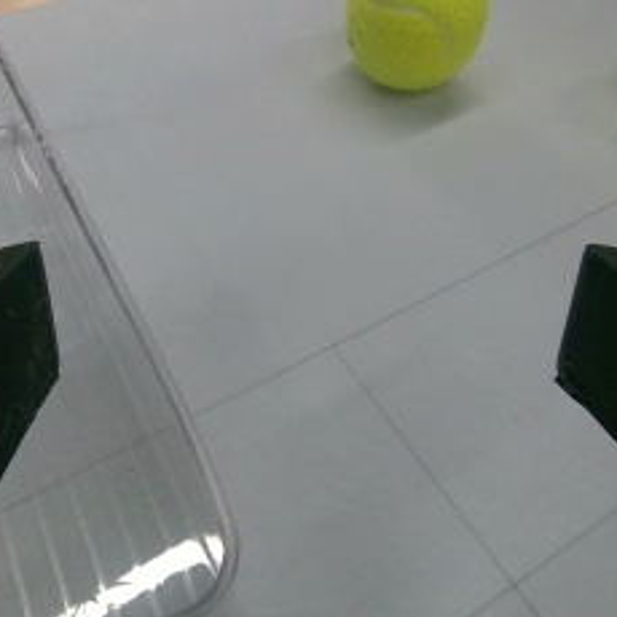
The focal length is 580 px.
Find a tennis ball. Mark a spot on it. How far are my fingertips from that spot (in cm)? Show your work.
Where the fingertips would meet: pixel (296, 296), depth ≈ 10.8 cm
Tennis ball: pixel (414, 36), depth ≈ 25.5 cm
Ahead = object depth - fingertip depth = 25.5 - 10.8 = 14.7 cm
Right of the fingertips ≈ 5.9 cm
Down from the fingertips ≈ -12.1 cm
Distance = sqrt(ahead^2 + right^2 + down^2) = sqrt(14.7^2 + 5.9^2 + (-12.1)^2) = 19.9 cm
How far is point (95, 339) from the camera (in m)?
0.210
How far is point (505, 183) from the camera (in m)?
0.257
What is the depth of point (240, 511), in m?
0.174
